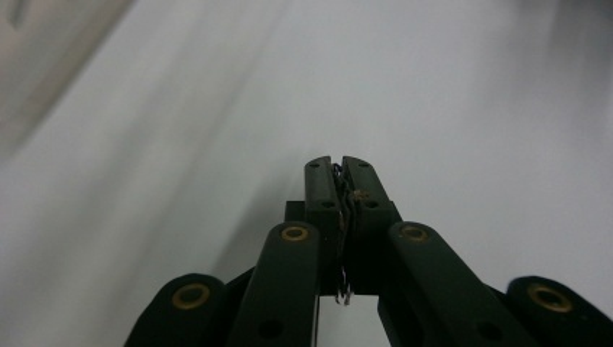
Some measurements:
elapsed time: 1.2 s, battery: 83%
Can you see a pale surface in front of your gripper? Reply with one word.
Yes
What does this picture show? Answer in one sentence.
A dark two-fingered gripper with its fingertips close together reaches out over a plain, pale surface.
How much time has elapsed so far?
So far, 1.2 s have elapsed.
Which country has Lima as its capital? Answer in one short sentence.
Lima is the capital of Peru.
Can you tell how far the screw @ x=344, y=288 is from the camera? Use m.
0.085 m
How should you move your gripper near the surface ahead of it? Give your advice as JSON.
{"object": "pale surface", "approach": "move slowly", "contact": "touch lightly if at all", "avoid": "scraping it with the fingertips"}
